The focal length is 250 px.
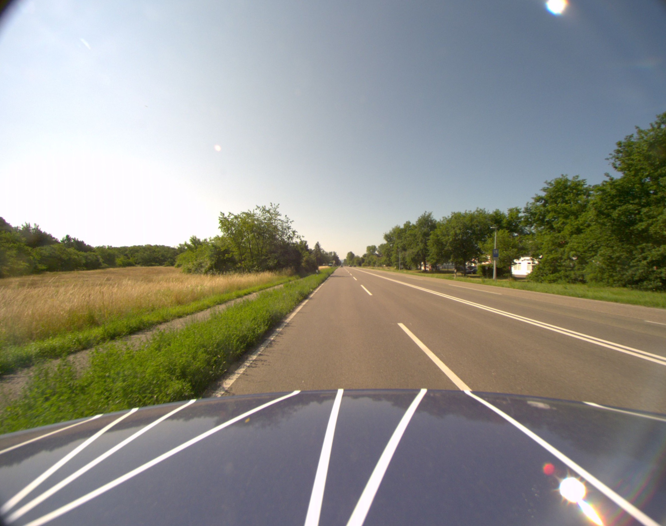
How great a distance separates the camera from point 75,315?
666 cm

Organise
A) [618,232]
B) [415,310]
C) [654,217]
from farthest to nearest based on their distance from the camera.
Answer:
[618,232], [654,217], [415,310]

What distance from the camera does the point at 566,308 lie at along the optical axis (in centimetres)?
883

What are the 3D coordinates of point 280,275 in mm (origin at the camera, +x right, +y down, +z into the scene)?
(-6128, 1512, 29097)

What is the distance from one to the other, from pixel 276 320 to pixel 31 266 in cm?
7947

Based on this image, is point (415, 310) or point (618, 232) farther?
point (618, 232)

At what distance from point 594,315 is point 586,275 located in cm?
1780

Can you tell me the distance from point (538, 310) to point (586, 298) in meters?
5.02

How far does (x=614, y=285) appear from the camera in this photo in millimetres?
15630

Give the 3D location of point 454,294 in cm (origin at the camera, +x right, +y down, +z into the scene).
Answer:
(647, 165, 1283)

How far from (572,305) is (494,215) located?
3575cm

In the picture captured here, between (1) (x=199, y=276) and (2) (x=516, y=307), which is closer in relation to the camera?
(2) (x=516, y=307)

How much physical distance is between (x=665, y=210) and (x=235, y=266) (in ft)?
136

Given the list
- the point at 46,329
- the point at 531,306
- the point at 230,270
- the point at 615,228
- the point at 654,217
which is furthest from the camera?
the point at 230,270

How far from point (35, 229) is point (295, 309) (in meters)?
109

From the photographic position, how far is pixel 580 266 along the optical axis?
821 inches

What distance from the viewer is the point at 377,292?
1376 centimetres

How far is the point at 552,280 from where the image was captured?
21.9 m

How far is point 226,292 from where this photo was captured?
1315 centimetres

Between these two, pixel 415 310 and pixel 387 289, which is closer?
pixel 415 310

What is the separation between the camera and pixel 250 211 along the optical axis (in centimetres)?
3564

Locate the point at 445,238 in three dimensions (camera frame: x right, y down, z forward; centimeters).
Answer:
(1787, -389, 3863)

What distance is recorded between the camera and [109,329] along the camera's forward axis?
654 cm
